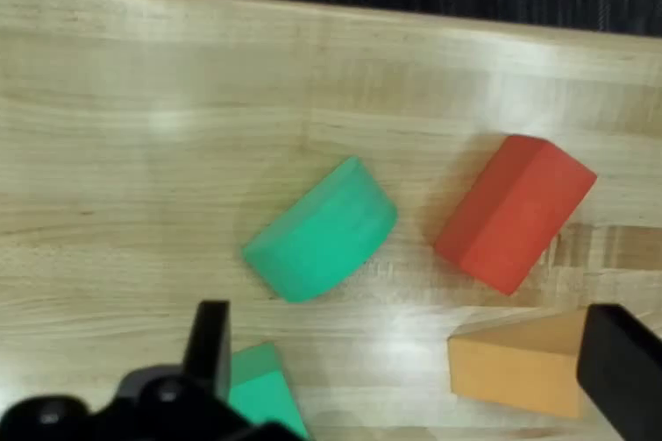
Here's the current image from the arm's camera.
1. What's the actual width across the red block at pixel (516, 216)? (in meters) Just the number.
0.051
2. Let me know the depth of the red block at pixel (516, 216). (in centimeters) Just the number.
32.3
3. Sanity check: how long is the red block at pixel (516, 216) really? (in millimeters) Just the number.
77
